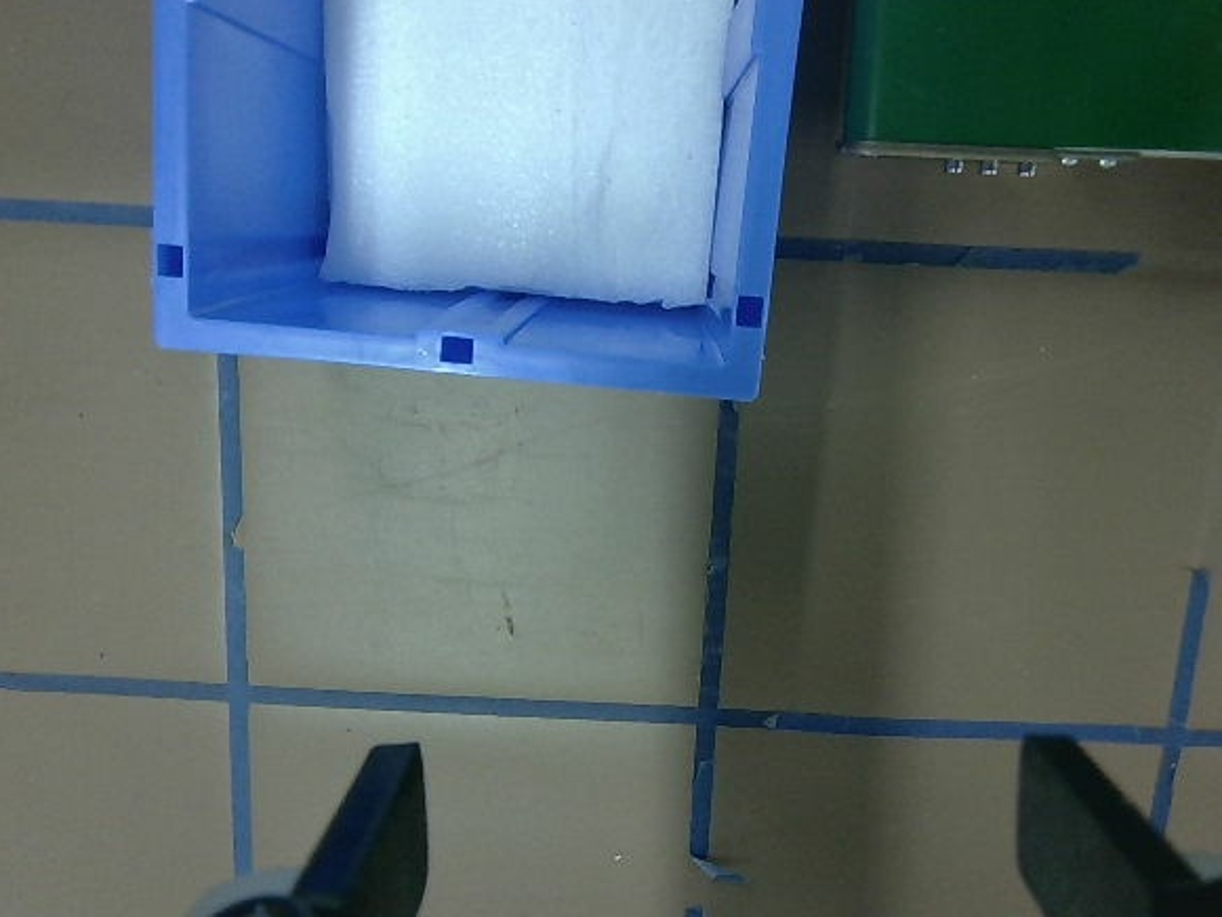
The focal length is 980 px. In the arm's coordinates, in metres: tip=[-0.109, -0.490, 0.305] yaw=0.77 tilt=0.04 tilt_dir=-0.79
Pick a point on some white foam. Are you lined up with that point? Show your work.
White foam: pixel (522, 55)
Spot straight below the gripper: (669, 437)
Gap right in the image ≈ -0.058 m
Gap up in the image ≈ 0.167 m
Image right, in the arm's axes = (cos(yaw), sin(yaw)) = (cos(0.77), sin(0.77)) = (0.718, 0.696)
Image up, in the arm's axes = (-sin(yaw), cos(yaw)) = (-0.696, 0.718)
Move = gap right * image right + gap up * image up = -0.058 * (0.718, 0.696) + 0.167 * (-0.696, 0.718) = (-0.158, 0.080) m
Goal = tip + move = (-0.109, -0.490) + (-0.158, 0.080) = (-0.267, -0.410) m
Length of the move = sqrt((-0.158)^2 + 0.080^2) = 0.177 m
Lined up (within 0.02 m)? 0.177 >= 0.02, so no
